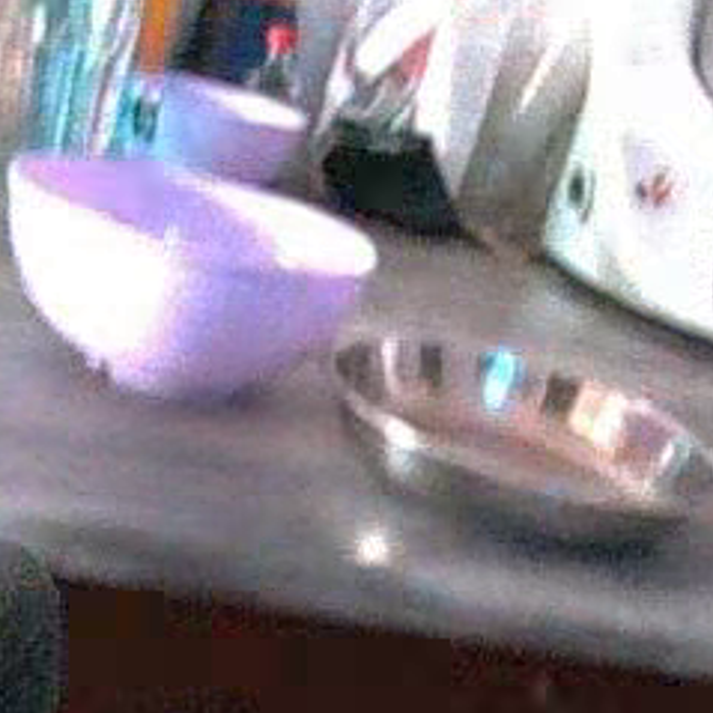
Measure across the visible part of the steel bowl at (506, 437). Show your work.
True span ≈ 14.5 cm
Opposite edges: (338, 380), (700, 503)
Span in pixels = √((700 - 338)² + (503 - 380)²) = 382 px
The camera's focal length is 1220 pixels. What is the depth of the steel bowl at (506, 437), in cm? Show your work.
Depth = focal length × true span / span in pixels = 1220 × 14.5 / 382 = 46.3 cm
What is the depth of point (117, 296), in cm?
41.9
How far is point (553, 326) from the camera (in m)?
0.731
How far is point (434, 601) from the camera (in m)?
0.382
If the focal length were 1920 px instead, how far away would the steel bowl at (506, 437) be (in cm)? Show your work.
Depth = focal length × true span / span in pixels = 1920 × 14.5 / 382 = 72.9 cm
